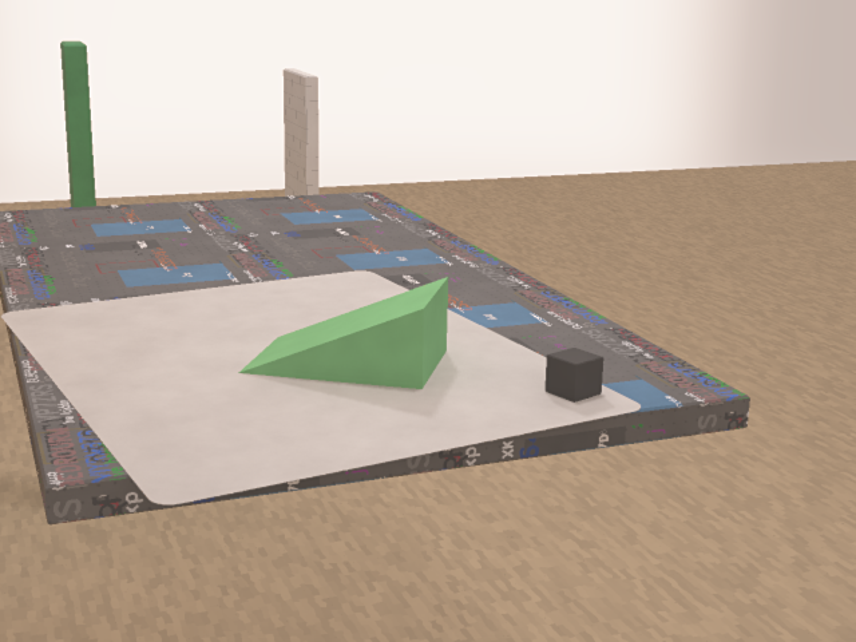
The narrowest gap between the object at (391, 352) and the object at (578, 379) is 4 inches.
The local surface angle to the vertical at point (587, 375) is 0°.
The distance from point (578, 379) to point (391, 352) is 6 inches.
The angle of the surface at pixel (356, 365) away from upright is 0°.
